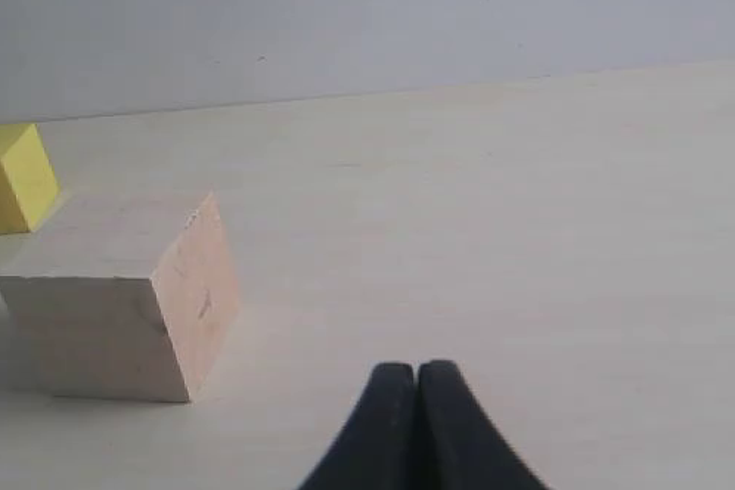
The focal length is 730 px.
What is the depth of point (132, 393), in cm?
35.9
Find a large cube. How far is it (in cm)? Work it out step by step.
Location: (121, 294)
Edges: (5, 298), (238, 298)
Apparent span = 238 − 5 = 233 px
Actual span ≈ 11.2 cm
Depth = focal length × actual span ÷ apparent span = 730 × 11.2 ÷ 233 = 35.1 cm
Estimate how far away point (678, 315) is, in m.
0.379
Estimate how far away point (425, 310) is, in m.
0.398
